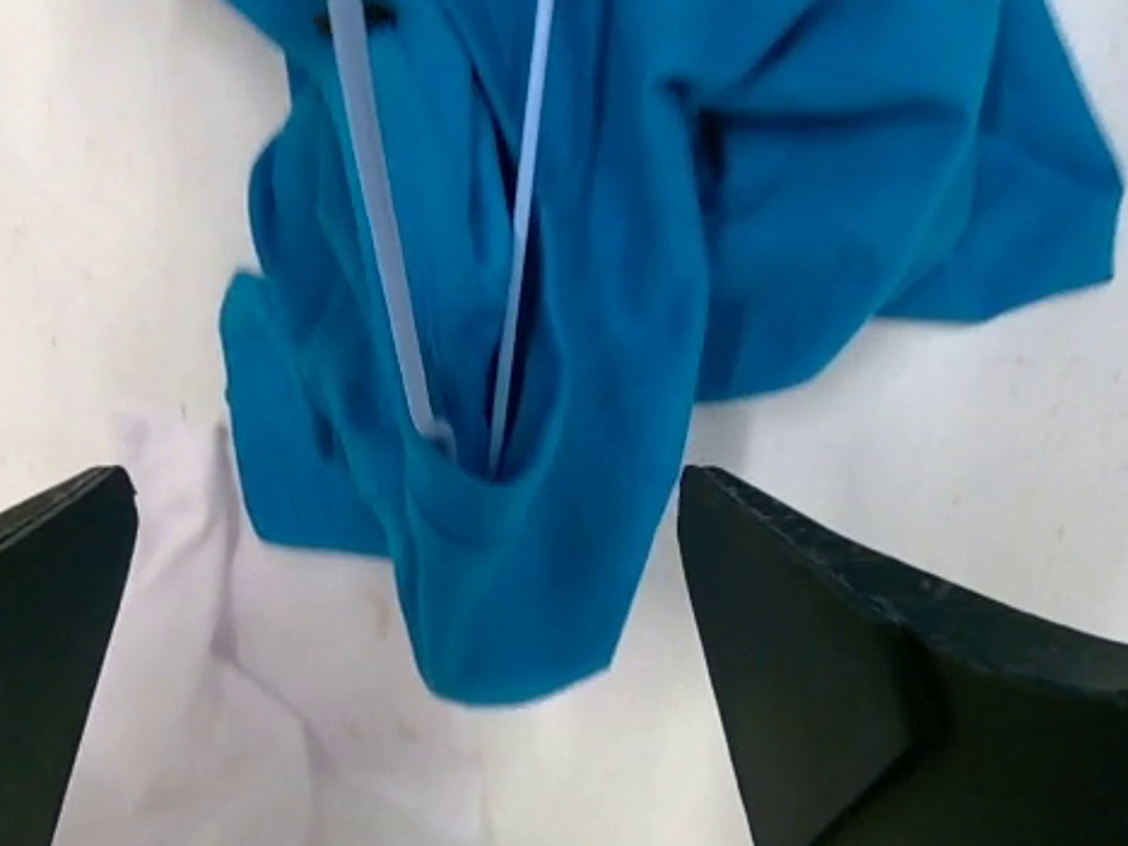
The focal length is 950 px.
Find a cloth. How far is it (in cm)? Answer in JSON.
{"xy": [818, 128], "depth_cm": 21.3}
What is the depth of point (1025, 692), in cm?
6.1
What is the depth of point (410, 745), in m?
0.36
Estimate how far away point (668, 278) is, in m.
0.22
